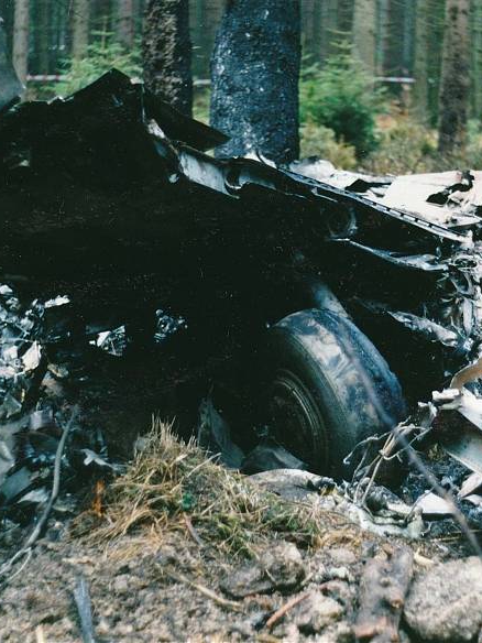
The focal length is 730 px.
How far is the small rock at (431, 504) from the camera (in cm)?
321.5
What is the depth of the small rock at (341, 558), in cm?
276.6
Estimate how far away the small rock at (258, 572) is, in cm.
260.2
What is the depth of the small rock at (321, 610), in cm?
242.6
